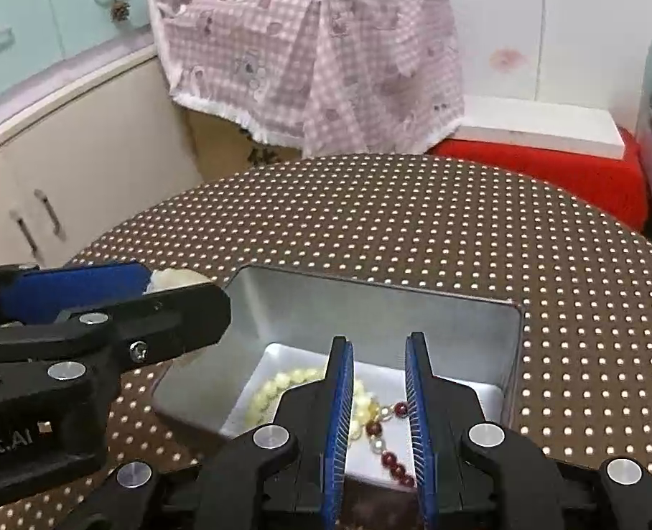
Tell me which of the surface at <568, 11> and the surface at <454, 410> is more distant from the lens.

The surface at <568, 11>

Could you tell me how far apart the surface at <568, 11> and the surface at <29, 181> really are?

Approx. 61.4 in

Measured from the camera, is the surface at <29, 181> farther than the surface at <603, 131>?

No

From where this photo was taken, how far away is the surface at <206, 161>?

Approx. 45.5 in

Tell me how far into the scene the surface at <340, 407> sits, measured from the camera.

Approx. 3.6 in

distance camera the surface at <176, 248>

Approx. 14.9 in

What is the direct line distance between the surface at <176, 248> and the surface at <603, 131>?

Approx. 50.5 in

